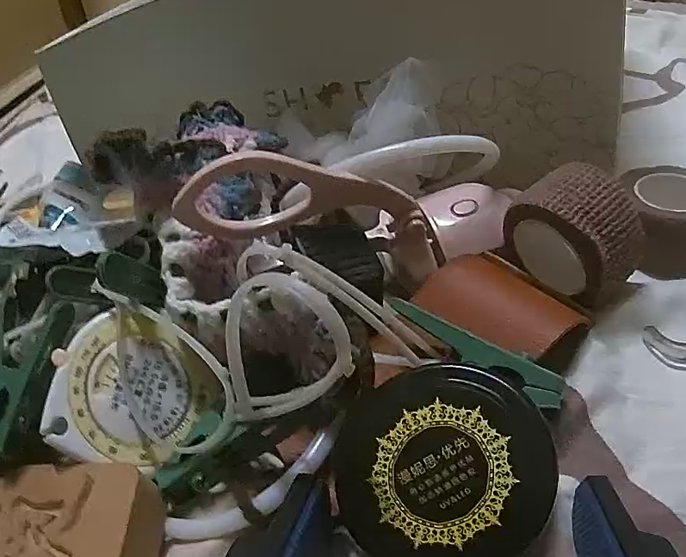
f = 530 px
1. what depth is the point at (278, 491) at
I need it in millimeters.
around 120mm
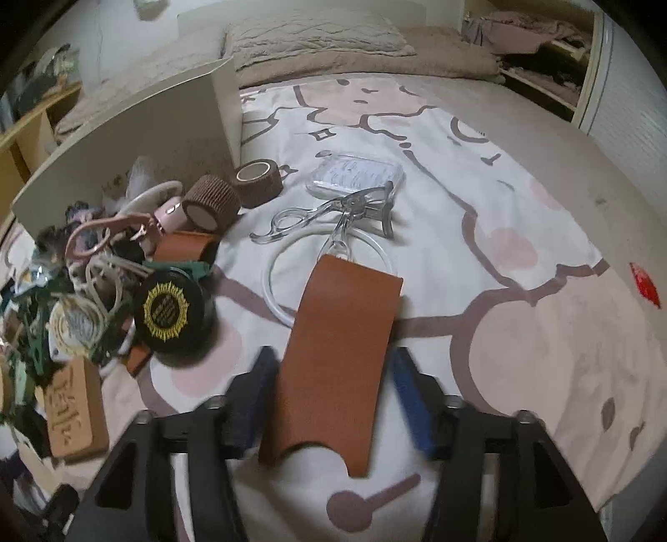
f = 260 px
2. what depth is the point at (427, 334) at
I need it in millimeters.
around 126mm
